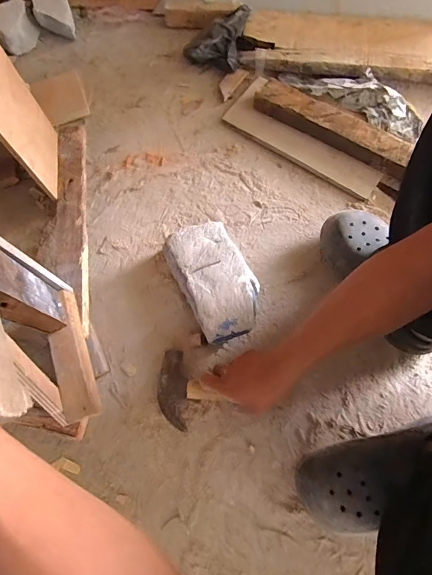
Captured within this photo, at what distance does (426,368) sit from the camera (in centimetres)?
59.5

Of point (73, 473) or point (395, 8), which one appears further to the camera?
point (395, 8)

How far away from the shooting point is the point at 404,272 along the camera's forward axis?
1.023 ft

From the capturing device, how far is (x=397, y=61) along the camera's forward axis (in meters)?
0.765

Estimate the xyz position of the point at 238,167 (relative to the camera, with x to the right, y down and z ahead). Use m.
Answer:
(0.047, -0.255, 0.738)

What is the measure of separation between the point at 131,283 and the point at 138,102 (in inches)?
17.27

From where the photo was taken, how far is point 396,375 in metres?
0.594

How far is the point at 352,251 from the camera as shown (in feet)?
1.961

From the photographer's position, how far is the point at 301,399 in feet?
1.934

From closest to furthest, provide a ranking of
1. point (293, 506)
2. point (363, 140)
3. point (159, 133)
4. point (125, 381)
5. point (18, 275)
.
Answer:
point (18, 275)
point (293, 506)
point (125, 381)
point (363, 140)
point (159, 133)

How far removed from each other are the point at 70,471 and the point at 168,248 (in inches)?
15.42

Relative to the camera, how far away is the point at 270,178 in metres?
0.730

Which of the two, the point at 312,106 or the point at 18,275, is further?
the point at 312,106

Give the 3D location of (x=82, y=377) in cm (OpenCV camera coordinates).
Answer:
(-19.8, 13.2, 52.3)

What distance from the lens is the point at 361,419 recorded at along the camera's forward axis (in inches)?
22.67

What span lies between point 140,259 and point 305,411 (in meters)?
0.397

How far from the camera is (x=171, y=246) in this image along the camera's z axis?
606 millimetres

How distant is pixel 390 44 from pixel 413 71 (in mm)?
92

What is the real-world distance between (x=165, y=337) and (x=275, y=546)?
13.69 inches

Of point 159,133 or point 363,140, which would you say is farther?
point 159,133

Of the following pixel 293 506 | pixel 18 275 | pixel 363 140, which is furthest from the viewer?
pixel 363 140

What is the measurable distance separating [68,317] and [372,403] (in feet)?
1.654

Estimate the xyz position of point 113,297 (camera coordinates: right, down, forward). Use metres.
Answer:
(-0.189, 0.017, 0.649)
